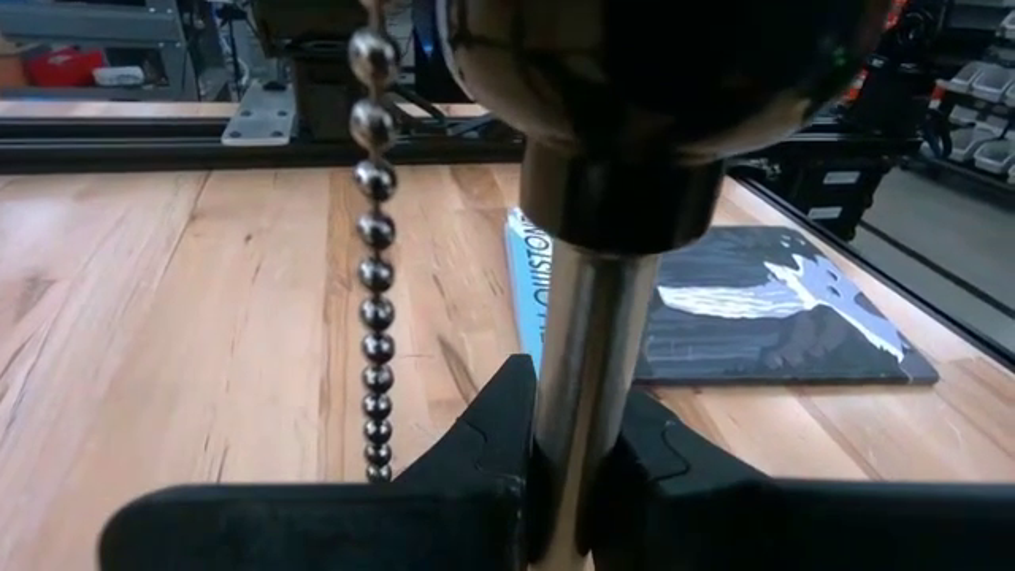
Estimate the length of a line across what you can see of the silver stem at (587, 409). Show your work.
True size: about 1.1 cm
Opposite edges: (538, 404), (622, 413)
Size in pixels = sqrt((622 - 538)^2 + (413 - 404)^2) = 84 px
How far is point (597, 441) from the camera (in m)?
0.068
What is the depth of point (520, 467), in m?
0.061
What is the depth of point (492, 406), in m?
0.077
